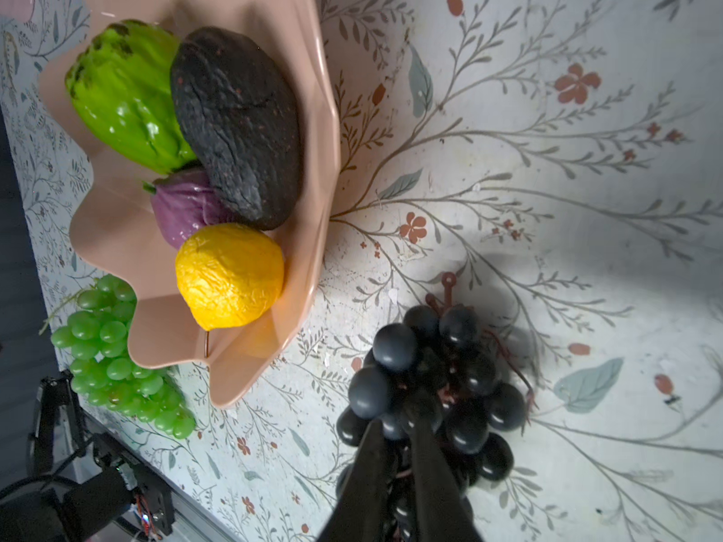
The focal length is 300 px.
Query: Excluding the object nearer the right edge of the view, which one remains, the dark wrinkled avocado or the bumpy lime-green fruit at pixel (x=119, y=87)?
Result: the bumpy lime-green fruit
Query: Viewed in portrait after an anticlockwise quarter-turn, does the fruit bowl at pixel (x=115, y=238) lie toward the top or bottom?
Result: bottom
Query: Which half of the photo, right or left, would you crop off to get rid of the dark wrinkled avocado?
Result: left
Query: Sliding the small yellow fruit at pixel (x=230, y=260) away from the bumpy lime-green fruit at pixel (x=119, y=87)? Push it right or left, as the camera sees it?
Result: right
Query: Suppose two copies of the small yellow fruit at pixel (x=230, y=260) slid sideways at the same speed in opposite directions. Which way, right or left, is the one that exits the photo first going?
Result: left
